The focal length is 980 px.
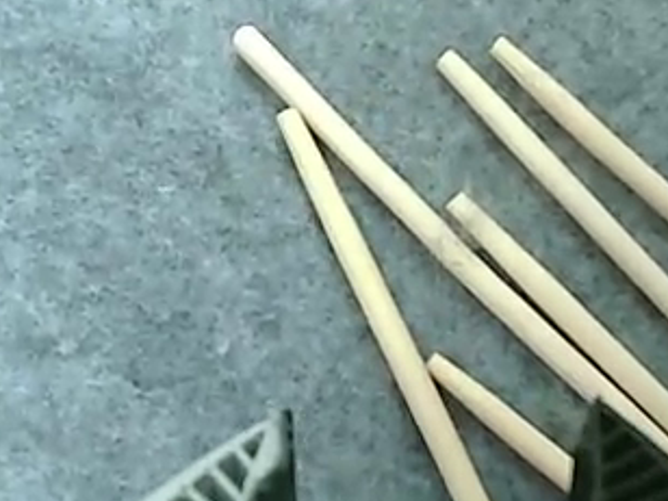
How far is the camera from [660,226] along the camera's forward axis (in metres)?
0.188

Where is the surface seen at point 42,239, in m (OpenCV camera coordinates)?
(-0.051, -0.002, 0.176)

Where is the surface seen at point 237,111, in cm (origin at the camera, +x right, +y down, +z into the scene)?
(-1.8, -2.5, 18.4)

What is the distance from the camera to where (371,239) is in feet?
0.593

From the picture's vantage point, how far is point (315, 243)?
18.0cm

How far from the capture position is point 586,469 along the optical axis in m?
0.120

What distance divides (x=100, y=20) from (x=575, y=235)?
0.315 ft

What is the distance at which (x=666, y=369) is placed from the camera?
0.182 m

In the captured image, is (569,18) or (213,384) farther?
(569,18)

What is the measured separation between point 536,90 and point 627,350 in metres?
0.053

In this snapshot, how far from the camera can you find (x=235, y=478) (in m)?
0.118

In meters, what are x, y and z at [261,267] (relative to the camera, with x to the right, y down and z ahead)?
(-0.013, 0.003, 0.178)

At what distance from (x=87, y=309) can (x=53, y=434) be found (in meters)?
0.022

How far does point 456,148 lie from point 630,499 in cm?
9.2

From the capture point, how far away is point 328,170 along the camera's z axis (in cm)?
18.3

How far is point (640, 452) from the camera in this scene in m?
0.118

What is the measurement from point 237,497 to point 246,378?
63 millimetres

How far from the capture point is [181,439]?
17.1 centimetres

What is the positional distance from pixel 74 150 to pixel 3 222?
1.7cm
